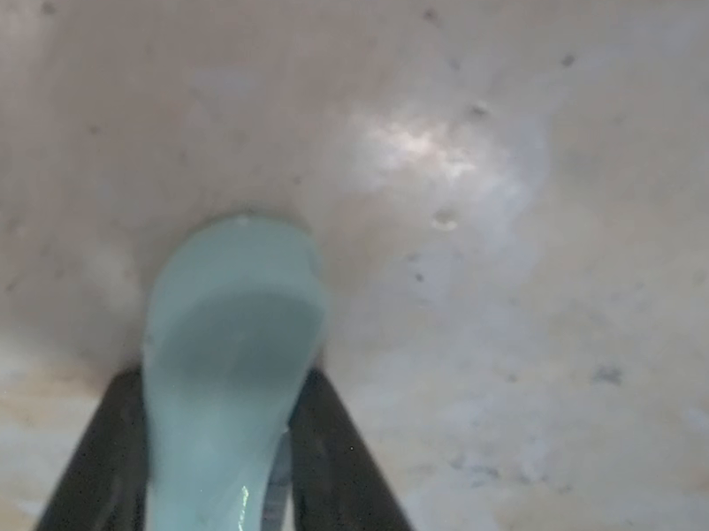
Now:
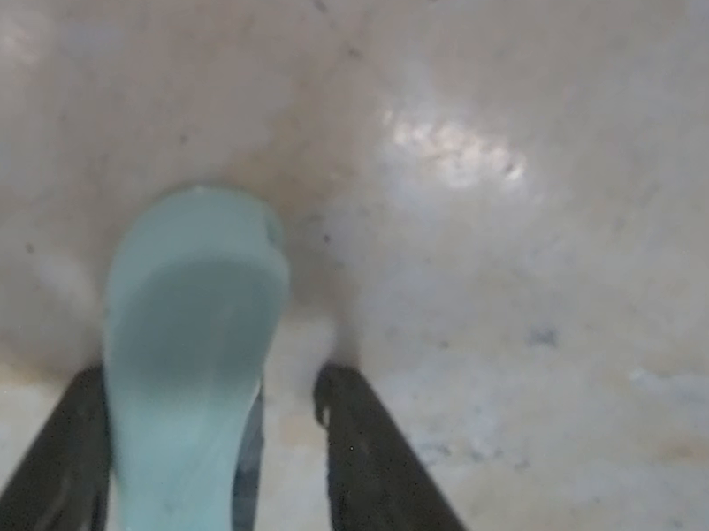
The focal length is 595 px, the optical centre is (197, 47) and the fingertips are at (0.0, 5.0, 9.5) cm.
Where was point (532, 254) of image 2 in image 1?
[612, 301]
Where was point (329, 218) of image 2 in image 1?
[424, 260]
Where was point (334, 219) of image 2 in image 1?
[429, 260]
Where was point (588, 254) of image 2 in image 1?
[664, 303]
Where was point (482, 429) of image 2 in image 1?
[533, 456]
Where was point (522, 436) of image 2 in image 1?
[570, 463]
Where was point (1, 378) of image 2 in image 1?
[74, 391]
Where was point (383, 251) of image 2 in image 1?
[471, 291]
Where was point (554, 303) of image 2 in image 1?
[625, 345]
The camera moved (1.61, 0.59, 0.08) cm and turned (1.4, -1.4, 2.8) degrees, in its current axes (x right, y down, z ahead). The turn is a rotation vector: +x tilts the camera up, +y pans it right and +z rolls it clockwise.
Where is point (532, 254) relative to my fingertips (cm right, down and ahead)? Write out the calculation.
In image 1: (612, 301)
Lens distortion: small
Corrected for the turn = (612, 301) rotated by (-1.4, 1.4, -2.8) degrees = (651, 302)
Parallax in x = 651 - 532 = 119 px
Pixels from centre = 651 - 197 = 454 px
Depth = (focal length · move right - pixels from centre · move ahead) / parallax = (595 · 1.61 - 454 · 0.08) / 119 = (957.95 - 36.32) / 119 = 921.63 / 119 = 7.7 cm
Right of the camera ≈ 4.4 cm
Down from the camera ≈ 2.5 cm
From the fingertips = (right, down, depth) - fingertips = (4.4, 2.5, 7.7) - (0.0, 5.0, 9.5) = (4.4, -2.5, -1.8) cm
Would the fingertips close on that exact spot? no
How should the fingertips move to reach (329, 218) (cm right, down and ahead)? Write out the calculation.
In image 1: (424, 260)
Lens distortion: small
Corrected for the turn = (424, 260) rotated by (-1.4, 1.4, -2.8) degrees = (454, 267)
Parallax in x = 454 - 329 = 125 px
Pixels from centre = 454 - 197 = 257 px
Depth = (focal length · move right - pixels from centre · move ahead) / parallax = (595 · 1.61 - 257 · 0.08) / 125 = (957.95 - 20.56) / 125 = 937.39 / 125 = 7.5 cm
Right of the camera ≈ 1.7 cm
Down from the camera ≈ 2.0 cm
From the fingertips = (right, down, depth) - fingertips = (1.7, 2.0, 7.5) - (0.0, 5.0, 9.5) = (1.7, -3.0, -2.0) cm
Would the fingertips close on that exact spot? no
